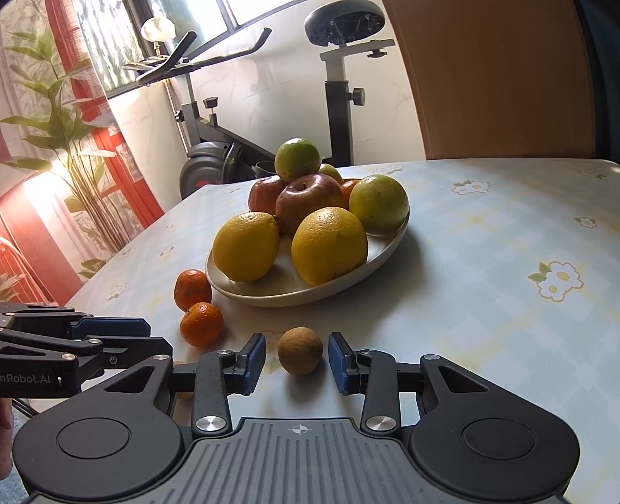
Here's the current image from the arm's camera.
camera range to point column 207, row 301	24.2 cm
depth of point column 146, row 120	110.4 cm
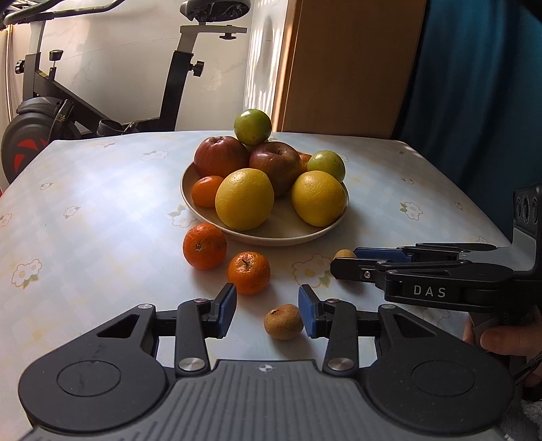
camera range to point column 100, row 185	29.4 cm
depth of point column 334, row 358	6.2 cm
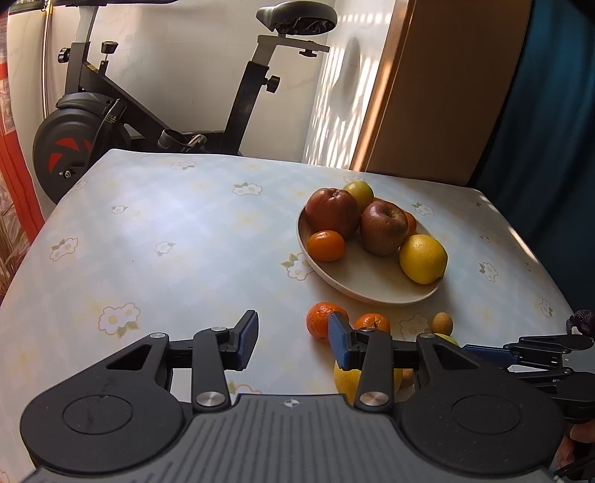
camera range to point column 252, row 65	62.9 cm
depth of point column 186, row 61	79.8 cm
